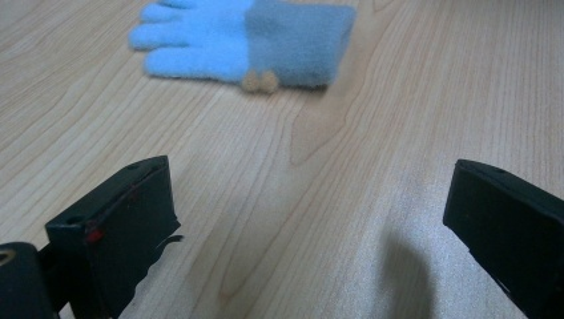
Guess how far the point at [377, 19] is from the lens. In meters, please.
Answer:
0.183
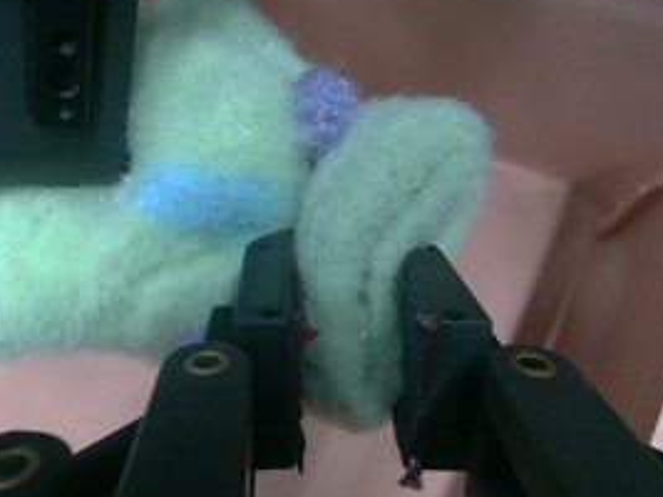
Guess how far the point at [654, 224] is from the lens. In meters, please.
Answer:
0.144
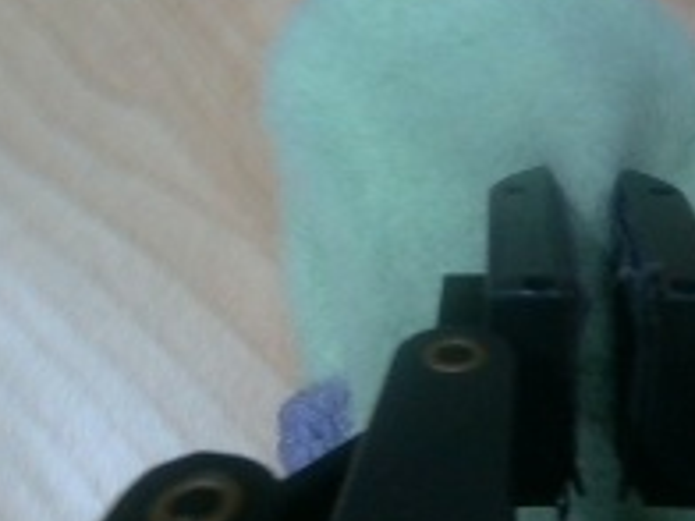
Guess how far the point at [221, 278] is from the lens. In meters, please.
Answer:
0.135
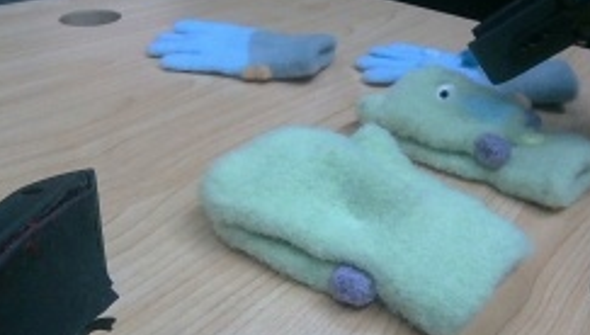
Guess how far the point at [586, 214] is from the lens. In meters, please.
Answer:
0.227
